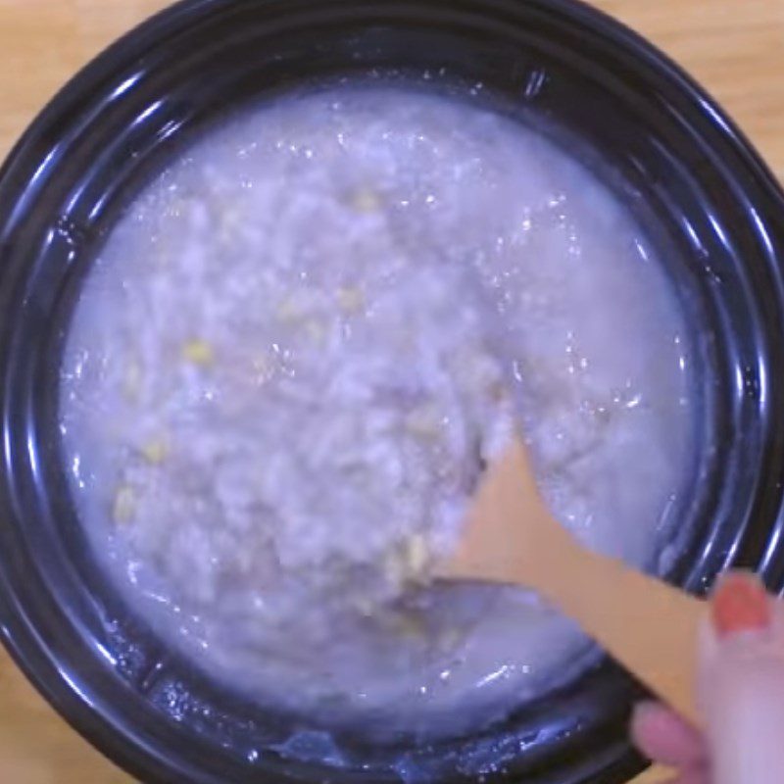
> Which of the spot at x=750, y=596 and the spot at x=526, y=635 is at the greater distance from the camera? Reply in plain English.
Probably the spot at x=526, y=635.
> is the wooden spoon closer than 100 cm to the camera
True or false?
True
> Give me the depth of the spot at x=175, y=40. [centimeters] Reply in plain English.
The depth is 52.9 cm.
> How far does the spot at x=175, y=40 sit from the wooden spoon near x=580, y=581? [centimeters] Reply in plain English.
About 18.5 cm, straight-line.
